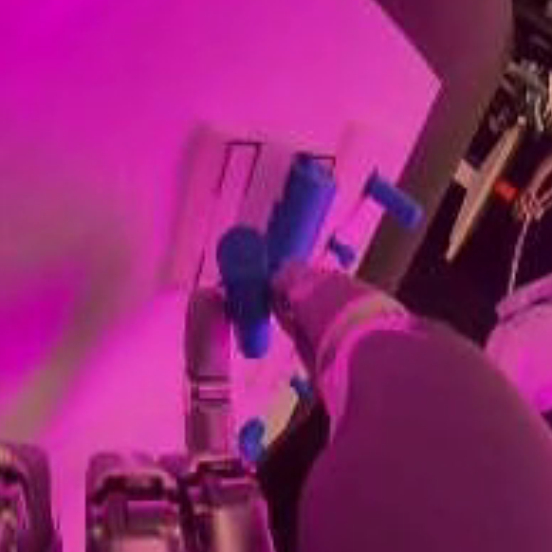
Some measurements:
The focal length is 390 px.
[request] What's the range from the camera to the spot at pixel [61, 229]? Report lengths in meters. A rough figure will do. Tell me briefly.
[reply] Along the camera's viewing axis, the spot at pixel [61, 229] is 0.11 meters out.
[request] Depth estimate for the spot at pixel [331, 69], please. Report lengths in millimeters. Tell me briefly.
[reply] Seen from the camera, the spot at pixel [331, 69] lies at a depth of 183 millimeters.
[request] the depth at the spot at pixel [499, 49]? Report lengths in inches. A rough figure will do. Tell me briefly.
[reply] The camera is separated from the spot at pixel [499, 49] by 18 inches.
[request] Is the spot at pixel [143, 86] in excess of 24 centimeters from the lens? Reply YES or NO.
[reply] NO
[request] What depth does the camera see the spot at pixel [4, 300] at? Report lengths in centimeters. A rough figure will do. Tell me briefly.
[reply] The z-distance from the camera to the spot at pixel [4, 300] is 10 centimeters.
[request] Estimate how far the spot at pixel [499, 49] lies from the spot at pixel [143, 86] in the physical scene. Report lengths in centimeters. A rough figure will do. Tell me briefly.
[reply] Straight-line distance, the spot at pixel [143, 86] to the spot at pixel [499, 49]: 54 centimeters.
